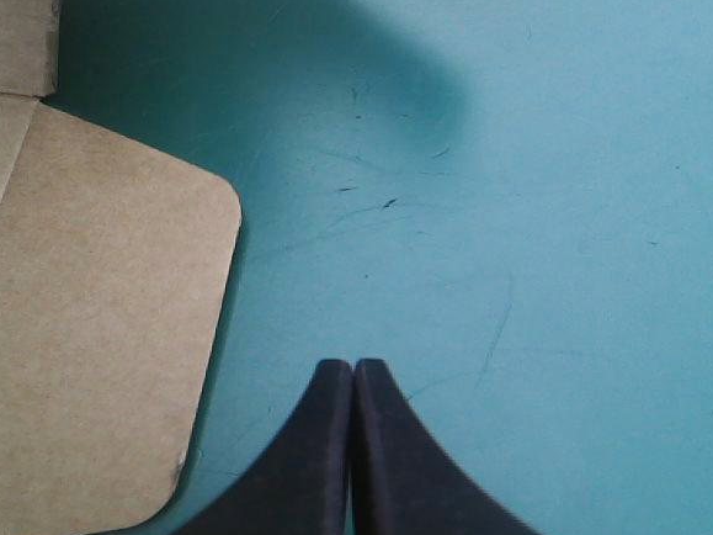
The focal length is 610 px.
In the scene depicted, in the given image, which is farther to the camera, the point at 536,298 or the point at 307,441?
the point at 536,298

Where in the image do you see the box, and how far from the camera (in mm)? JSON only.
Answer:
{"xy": [75, 345], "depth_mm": 212}

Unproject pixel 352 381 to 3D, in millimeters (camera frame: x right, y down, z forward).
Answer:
(-1, 20, 107)

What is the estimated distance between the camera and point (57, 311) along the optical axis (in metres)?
0.215

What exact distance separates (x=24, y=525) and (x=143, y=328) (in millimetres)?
70

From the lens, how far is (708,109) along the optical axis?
0.255 m

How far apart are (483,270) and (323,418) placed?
0.486 ft

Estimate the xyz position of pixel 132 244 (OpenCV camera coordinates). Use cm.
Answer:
(-8.3, -0.8, 22.4)

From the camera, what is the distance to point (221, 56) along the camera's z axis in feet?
0.864

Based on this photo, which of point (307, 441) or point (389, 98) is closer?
point (307, 441)

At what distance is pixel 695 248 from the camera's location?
0.770ft

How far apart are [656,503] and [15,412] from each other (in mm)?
212

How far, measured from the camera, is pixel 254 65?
262 mm

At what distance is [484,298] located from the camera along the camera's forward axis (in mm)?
226

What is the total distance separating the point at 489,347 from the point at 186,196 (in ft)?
0.414

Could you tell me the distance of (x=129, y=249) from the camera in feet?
0.734

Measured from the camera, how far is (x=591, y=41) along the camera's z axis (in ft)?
0.875

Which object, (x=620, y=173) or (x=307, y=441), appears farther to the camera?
(x=620, y=173)
